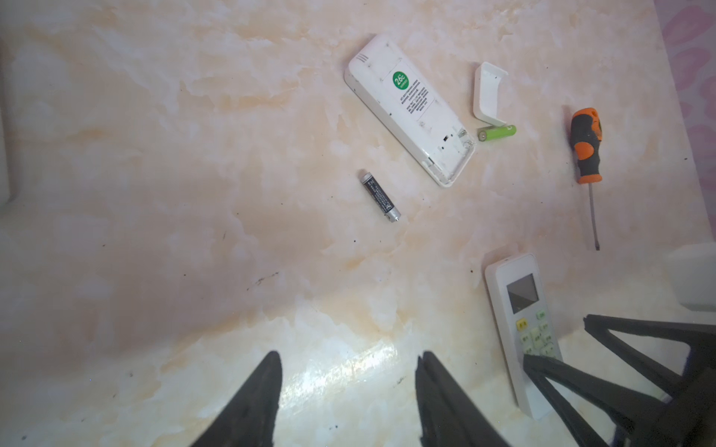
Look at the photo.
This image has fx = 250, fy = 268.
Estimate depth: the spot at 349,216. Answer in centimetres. 19.6 centimetres.
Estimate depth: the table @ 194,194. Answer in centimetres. 16.3 centimetres.
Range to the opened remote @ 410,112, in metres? 0.205 metres.
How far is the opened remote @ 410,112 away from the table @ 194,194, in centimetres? 17.1 centimetres.
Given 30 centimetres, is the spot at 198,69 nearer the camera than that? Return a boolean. True
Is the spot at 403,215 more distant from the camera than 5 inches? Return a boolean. True
